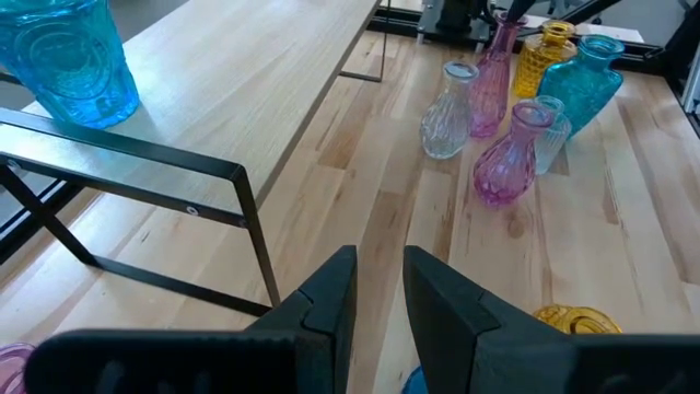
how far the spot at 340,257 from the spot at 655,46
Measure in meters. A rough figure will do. roughly 0.79 m
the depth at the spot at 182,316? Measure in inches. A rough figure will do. 12 in.
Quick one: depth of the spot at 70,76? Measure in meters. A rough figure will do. About 0.21 m.
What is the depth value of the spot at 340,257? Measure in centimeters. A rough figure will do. Depth: 9 cm.
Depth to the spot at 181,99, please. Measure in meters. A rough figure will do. 0.27 m or so.
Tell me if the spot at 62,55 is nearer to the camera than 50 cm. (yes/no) yes
